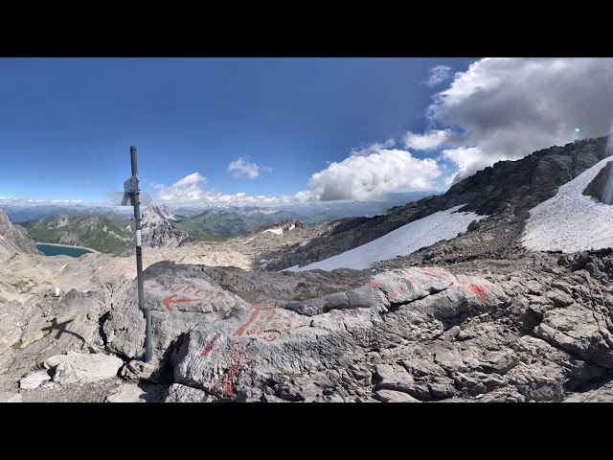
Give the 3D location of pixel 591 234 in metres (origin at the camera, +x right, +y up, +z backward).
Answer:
(14.53, -0.22, -15.28)

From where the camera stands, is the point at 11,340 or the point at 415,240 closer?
the point at 11,340

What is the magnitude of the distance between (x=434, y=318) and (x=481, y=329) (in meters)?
1.36

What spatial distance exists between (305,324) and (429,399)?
10.6ft

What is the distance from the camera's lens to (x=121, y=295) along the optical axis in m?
9.77

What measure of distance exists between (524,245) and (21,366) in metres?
22.9

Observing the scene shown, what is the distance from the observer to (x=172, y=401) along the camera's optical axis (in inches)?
245

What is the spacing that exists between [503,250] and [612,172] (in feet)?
28.1

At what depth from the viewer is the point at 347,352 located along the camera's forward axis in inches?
279

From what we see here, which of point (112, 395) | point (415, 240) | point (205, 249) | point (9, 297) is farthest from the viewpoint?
point (205, 249)

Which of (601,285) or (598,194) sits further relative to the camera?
(598,194)

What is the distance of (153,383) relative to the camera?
7262mm

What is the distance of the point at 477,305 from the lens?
8.54m

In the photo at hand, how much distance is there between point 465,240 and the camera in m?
22.3

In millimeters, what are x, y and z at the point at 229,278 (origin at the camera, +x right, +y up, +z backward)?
(-3036, -1905, -11805)

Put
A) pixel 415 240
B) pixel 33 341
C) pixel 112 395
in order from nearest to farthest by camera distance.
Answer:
pixel 112 395
pixel 33 341
pixel 415 240

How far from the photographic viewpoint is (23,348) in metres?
8.79

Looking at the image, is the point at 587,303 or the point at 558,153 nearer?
the point at 587,303

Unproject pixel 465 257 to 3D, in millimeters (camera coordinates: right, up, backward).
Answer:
(10307, -1764, -19375)

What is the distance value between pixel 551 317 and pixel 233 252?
145 ft

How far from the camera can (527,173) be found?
104ft

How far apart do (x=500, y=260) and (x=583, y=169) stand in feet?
66.6

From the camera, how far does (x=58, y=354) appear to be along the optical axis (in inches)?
324
